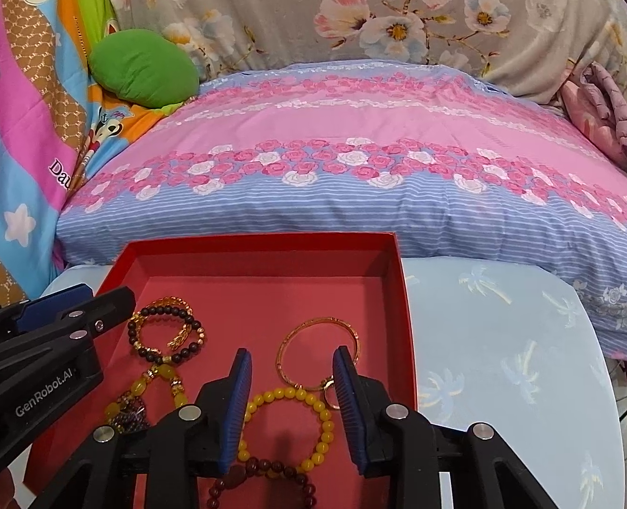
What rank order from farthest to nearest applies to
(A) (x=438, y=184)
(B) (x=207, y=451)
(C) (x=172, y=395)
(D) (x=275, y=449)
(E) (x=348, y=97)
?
(E) (x=348, y=97) → (A) (x=438, y=184) → (C) (x=172, y=395) → (D) (x=275, y=449) → (B) (x=207, y=451)

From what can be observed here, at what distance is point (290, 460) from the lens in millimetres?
145

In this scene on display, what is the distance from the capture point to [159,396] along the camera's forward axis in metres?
0.178

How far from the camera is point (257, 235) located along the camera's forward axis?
8.90 inches

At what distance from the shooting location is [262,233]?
22.5 centimetres

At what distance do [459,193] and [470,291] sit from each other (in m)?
0.112

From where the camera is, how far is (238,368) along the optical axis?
3.90 inches

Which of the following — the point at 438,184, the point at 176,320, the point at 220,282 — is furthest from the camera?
the point at 438,184

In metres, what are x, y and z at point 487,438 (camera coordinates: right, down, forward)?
(0.050, 0.049, 0.059)

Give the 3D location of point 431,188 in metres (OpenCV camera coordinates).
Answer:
(0.123, -0.070, 0.284)

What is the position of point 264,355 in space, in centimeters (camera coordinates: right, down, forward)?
(-3.5, 7.3, 20.1)

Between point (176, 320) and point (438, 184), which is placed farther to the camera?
point (438, 184)

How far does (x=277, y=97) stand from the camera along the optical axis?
59.7 cm

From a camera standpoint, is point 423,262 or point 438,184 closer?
point 423,262

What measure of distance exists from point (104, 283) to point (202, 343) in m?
0.105

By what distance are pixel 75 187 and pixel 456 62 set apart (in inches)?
43.95

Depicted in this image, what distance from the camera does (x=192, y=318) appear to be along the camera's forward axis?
0.215 meters

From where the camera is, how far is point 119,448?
0.170ft

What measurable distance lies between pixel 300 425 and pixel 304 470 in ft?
0.101

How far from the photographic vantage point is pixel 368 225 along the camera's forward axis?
0.282 m

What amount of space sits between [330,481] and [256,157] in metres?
0.360

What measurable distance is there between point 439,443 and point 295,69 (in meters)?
1.000
